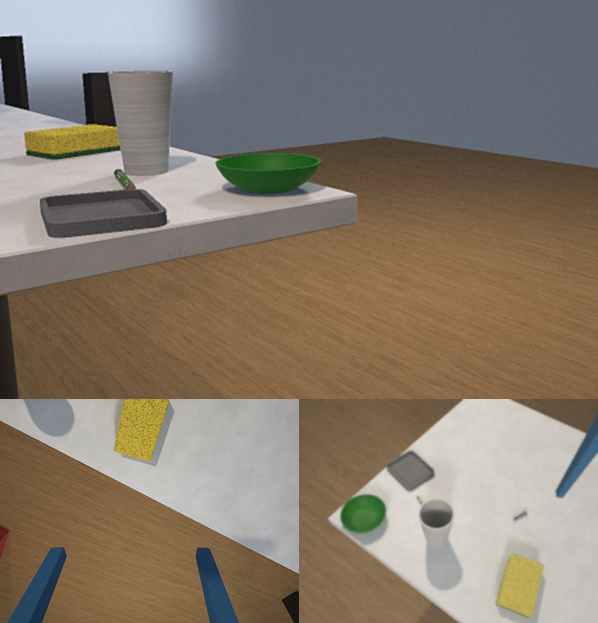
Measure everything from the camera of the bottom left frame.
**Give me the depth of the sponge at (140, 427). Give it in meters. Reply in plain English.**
The sponge at (140, 427) sits about 0.37m away.

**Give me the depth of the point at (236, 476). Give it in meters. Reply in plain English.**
The point at (236, 476) sits about 0.46m away.

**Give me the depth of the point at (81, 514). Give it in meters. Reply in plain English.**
The point at (81, 514) sits about 1.47m away.

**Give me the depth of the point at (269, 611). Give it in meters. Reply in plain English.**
The point at (269, 611) sits about 2.13m away.

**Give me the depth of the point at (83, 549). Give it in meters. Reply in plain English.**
The point at (83, 549) sits about 1.66m away.

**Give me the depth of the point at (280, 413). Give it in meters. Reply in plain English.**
The point at (280, 413) sits about 0.39m away.

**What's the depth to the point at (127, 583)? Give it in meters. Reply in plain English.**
It's 1.90m away.

